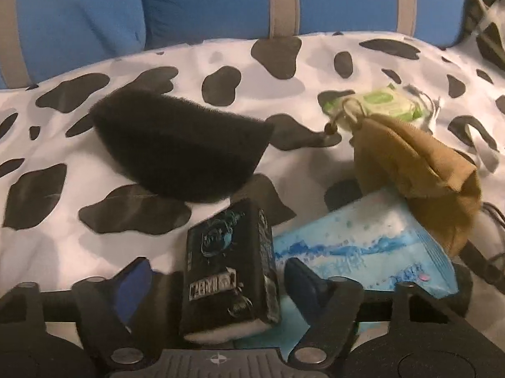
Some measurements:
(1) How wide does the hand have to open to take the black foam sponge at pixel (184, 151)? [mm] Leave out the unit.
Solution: 72
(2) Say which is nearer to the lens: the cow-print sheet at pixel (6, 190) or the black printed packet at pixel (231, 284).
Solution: black printed packet
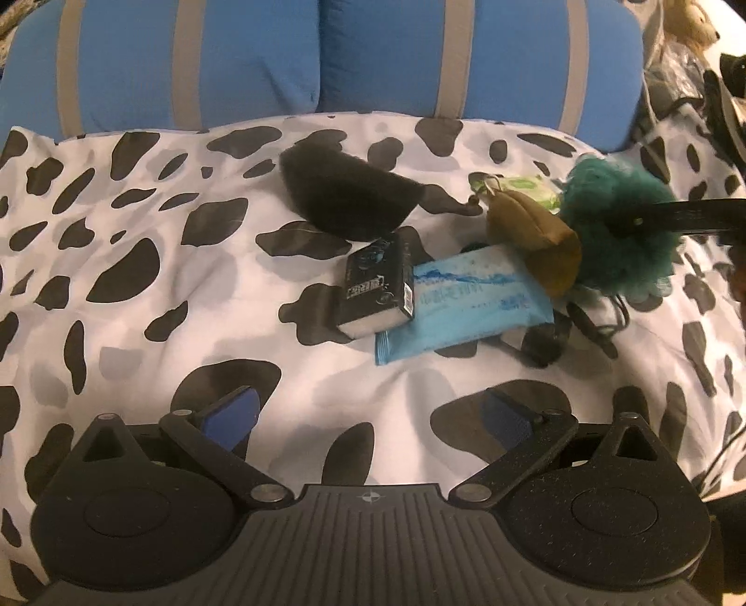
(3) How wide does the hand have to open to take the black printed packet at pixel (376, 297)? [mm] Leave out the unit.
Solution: 50
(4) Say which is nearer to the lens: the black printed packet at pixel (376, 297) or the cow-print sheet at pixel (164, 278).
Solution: black printed packet
